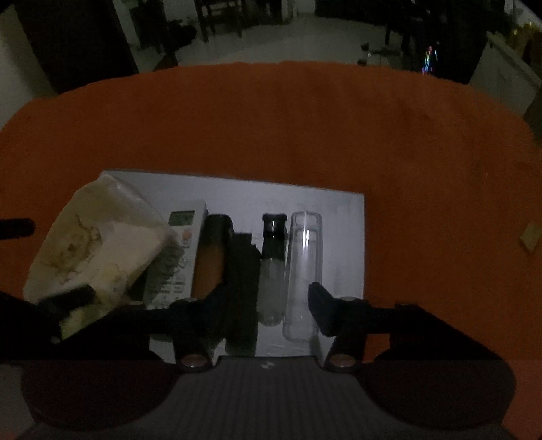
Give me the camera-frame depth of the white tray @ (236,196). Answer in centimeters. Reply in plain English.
The depth is 26.6 centimetres.
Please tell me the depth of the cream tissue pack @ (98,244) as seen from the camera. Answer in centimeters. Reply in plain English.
That's 19.2 centimetres.
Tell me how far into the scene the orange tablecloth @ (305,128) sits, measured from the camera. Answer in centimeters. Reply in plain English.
35.7 centimetres from the camera.
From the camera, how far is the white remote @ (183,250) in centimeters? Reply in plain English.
22.2 centimetres.
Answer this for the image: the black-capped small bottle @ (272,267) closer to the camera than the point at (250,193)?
yes
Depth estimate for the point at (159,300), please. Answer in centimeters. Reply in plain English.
Approximately 19.8 centimetres.
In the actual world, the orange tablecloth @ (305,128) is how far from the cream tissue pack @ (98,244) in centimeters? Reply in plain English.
approx 31.1 centimetres
